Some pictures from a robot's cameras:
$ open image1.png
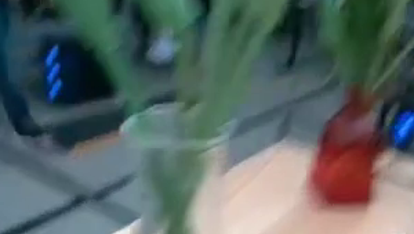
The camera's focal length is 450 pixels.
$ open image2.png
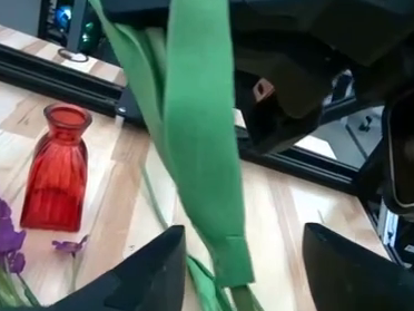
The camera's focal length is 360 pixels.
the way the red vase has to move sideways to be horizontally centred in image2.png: right.
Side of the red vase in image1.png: right.
